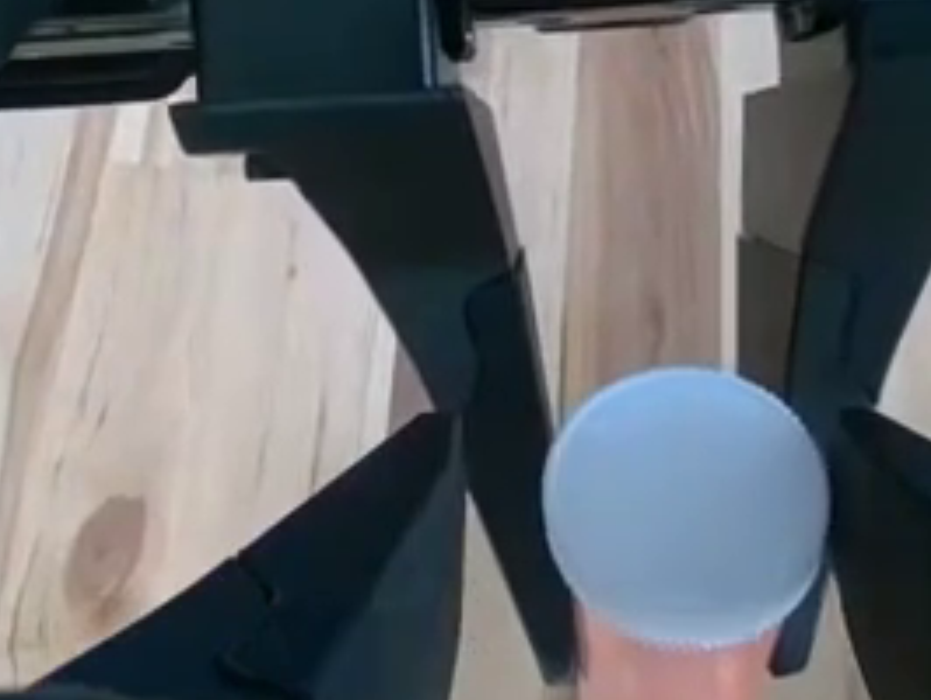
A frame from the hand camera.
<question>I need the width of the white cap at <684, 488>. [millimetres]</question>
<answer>That'd be about 25 millimetres.</answer>
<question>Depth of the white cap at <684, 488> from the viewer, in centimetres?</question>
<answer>I'd estimate 10.2 centimetres.</answer>
